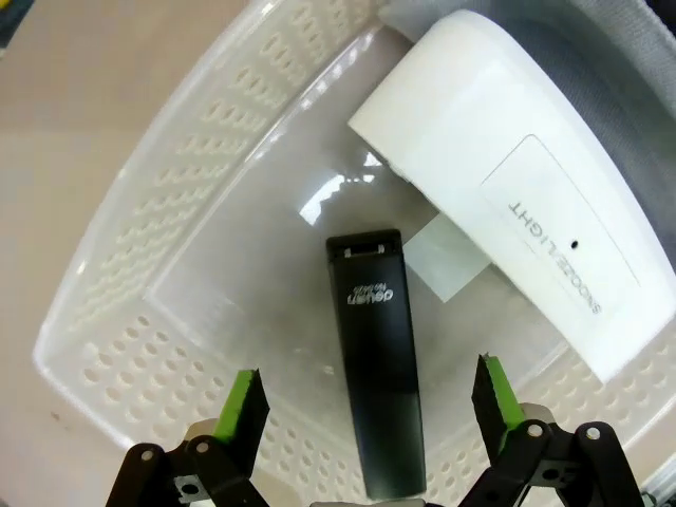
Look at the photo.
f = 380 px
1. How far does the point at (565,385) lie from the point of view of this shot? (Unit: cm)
17.0
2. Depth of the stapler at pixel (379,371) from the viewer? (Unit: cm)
15.4
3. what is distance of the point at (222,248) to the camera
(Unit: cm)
17.6
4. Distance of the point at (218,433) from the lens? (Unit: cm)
10.4
